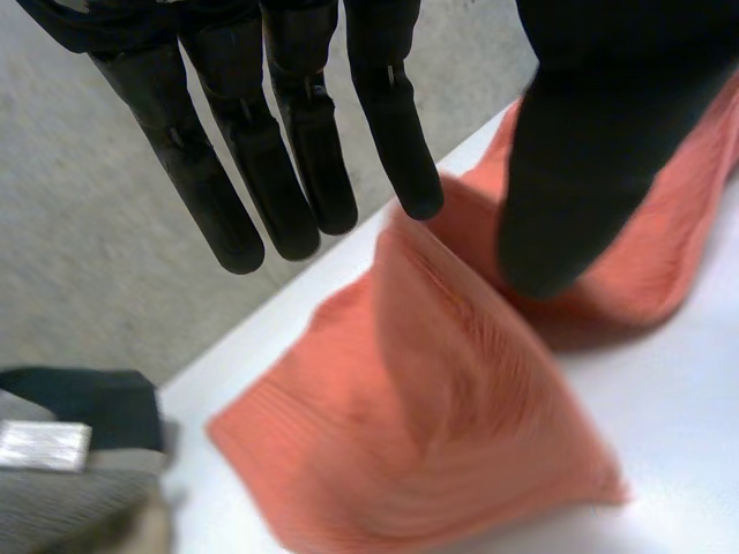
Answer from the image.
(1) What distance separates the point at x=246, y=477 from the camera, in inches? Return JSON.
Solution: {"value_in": 12.8}
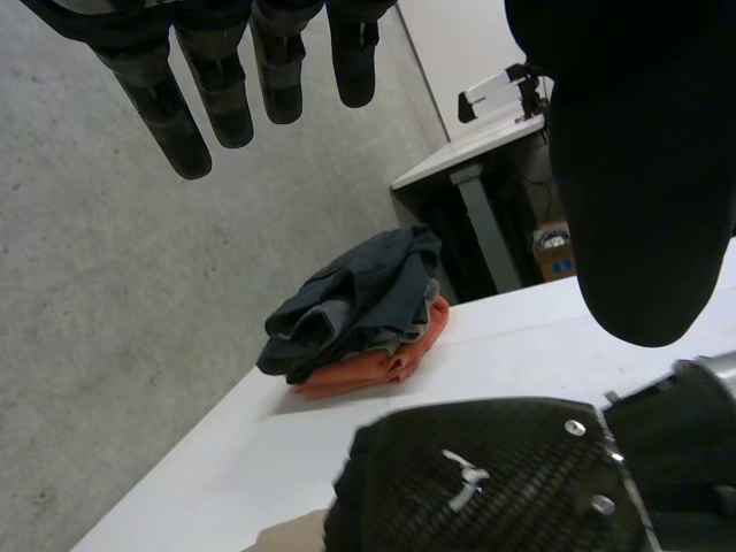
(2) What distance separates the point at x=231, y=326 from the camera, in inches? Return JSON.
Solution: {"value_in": 35.0}
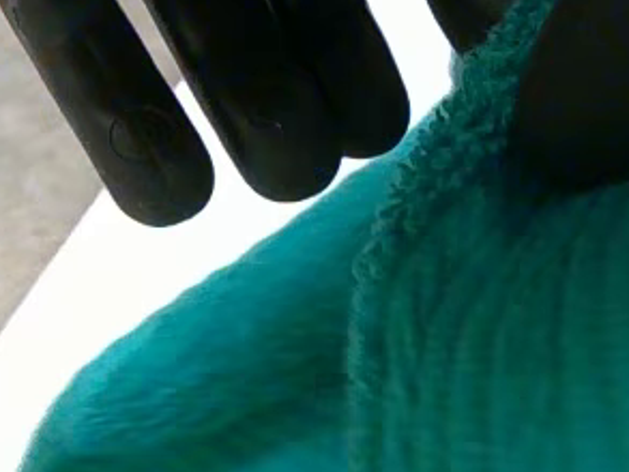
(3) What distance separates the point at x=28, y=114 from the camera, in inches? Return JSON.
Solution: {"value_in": 19.9}
